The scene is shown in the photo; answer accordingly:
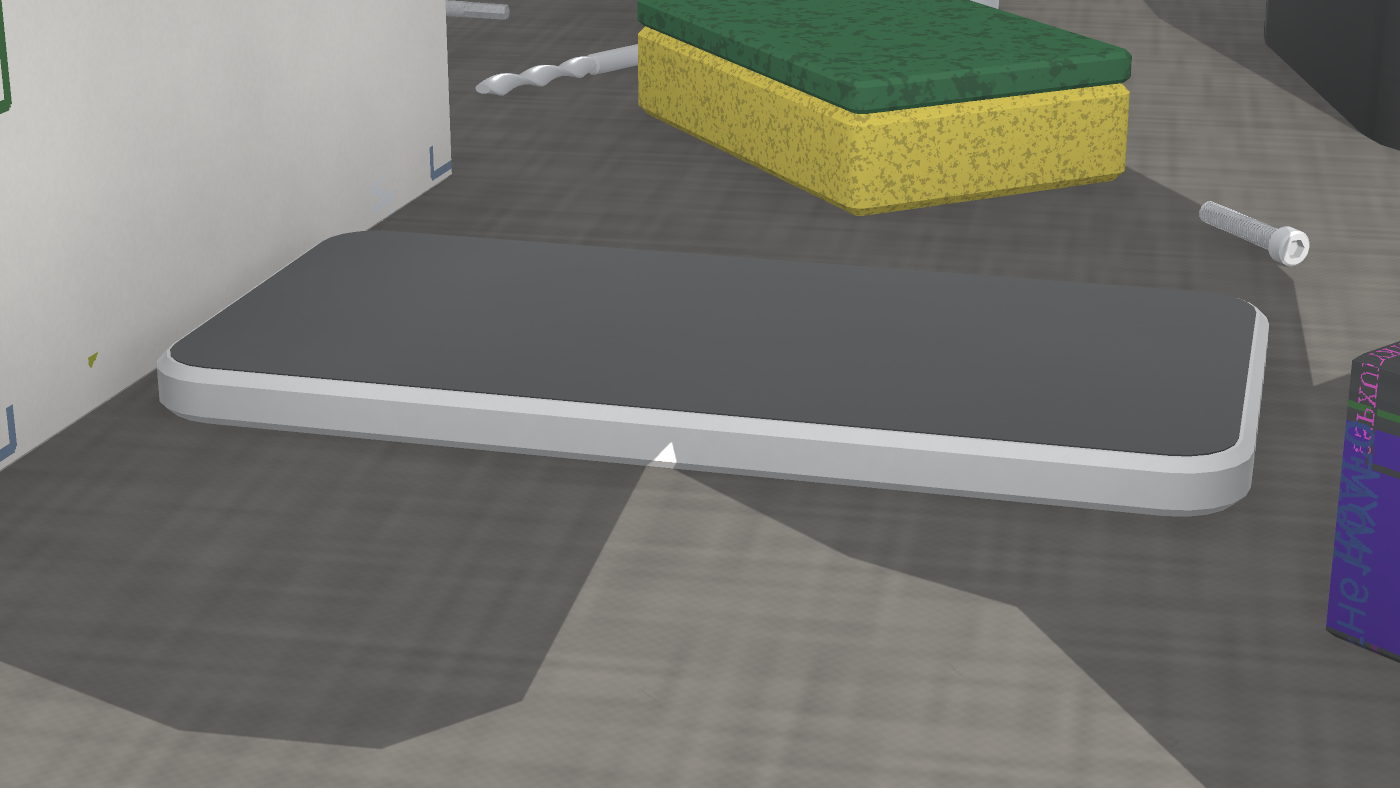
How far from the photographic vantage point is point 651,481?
0.315m

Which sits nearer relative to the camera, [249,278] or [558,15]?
[249,278]

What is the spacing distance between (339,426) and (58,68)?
6.1 centimetres

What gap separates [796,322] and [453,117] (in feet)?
0.575

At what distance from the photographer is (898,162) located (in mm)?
432

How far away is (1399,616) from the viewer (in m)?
0.263

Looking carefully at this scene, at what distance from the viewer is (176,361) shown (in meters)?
0.336

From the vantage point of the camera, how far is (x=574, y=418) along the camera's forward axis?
0.319 meters

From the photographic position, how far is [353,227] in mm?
418

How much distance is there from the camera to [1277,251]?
404 millimetres

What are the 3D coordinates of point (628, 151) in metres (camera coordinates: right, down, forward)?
(-0.014, -0.048, 0.479)

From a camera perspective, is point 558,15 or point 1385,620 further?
point 558,15

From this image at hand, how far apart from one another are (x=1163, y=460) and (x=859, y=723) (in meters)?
0.070

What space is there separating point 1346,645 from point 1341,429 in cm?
7.0

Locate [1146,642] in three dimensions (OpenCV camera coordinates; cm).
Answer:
(5.0, 2.8, 27.0)

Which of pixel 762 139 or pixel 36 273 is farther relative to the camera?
pixel 762 139

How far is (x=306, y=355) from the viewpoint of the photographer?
0.338 metres
